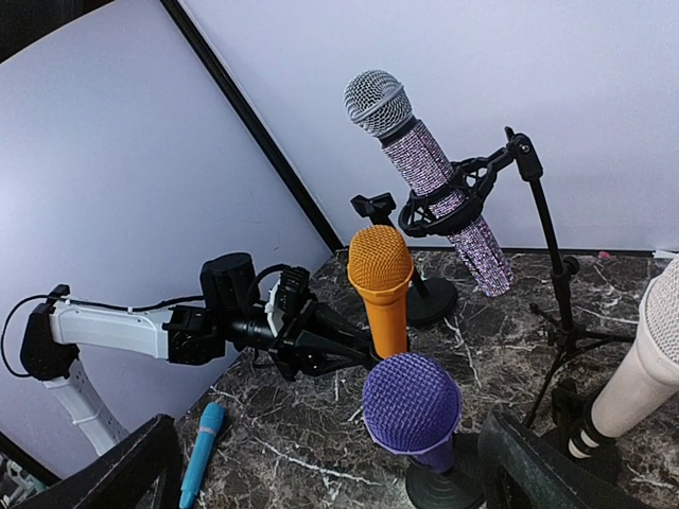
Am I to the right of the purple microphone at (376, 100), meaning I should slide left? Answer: No
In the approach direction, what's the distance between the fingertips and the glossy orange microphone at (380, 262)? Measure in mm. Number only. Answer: 159
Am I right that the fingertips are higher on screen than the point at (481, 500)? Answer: Yes
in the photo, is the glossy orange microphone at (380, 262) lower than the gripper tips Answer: No
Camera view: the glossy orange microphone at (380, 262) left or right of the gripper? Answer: right
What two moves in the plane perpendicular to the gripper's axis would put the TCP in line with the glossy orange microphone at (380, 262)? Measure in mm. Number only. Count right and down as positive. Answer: (33, 24)
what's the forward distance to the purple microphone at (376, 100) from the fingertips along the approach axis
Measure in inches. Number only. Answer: 8.4
